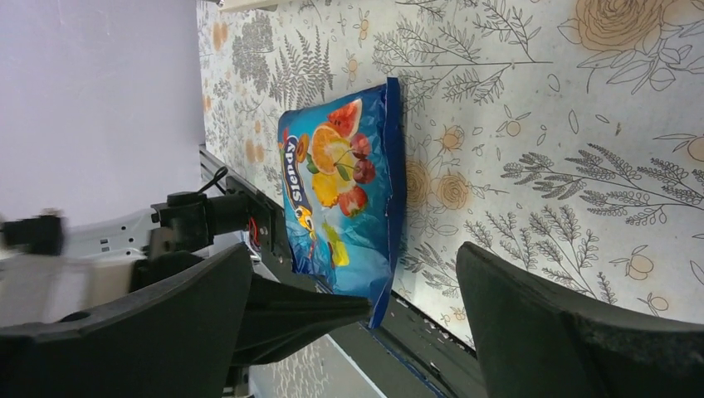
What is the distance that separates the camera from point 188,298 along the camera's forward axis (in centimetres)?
9.2

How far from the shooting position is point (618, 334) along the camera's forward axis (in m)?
0.056

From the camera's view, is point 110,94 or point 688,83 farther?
point 110,94

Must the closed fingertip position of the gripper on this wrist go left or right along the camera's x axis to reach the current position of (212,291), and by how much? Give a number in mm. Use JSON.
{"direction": "left", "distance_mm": 42}

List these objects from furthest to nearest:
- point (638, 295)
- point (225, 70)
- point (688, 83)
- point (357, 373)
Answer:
point (225, 70) → point (357, 373) → point (638, 295) → point (688, 83)

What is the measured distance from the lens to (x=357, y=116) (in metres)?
0.295

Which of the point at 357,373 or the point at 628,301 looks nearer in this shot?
the point at 628,301

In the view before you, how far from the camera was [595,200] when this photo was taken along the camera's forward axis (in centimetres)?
19.0

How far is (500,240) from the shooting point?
241 millimetres

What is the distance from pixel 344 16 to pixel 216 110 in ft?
1.433

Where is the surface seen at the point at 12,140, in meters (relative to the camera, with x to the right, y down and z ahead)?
(-0.609, -0.111, 0.630)

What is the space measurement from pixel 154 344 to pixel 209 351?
0.031 m

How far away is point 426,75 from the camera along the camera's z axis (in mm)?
268

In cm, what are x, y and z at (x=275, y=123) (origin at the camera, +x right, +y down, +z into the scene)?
(-10.9, -10.7, 48.7)

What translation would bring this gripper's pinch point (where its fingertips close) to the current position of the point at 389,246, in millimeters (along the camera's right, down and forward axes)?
(29, 17, 144)

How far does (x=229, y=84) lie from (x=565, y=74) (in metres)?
0.540

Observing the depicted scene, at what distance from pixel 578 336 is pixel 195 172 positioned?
2.896 ft

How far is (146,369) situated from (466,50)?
0.243 meters

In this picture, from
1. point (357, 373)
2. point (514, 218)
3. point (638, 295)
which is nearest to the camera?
point (638, 295)

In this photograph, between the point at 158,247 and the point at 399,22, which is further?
the point at 399,22

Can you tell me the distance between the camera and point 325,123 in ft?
1.052

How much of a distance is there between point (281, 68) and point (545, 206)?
0.357 meters

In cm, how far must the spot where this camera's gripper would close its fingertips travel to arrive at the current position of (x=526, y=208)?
13.1

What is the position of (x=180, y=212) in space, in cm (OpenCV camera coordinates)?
(-24.8, 1.4, 50.8)

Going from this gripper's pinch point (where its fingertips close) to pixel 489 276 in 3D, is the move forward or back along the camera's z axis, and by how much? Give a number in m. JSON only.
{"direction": "back", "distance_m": 0.038}

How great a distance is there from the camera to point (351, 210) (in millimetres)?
305

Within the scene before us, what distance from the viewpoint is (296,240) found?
41.2 cm
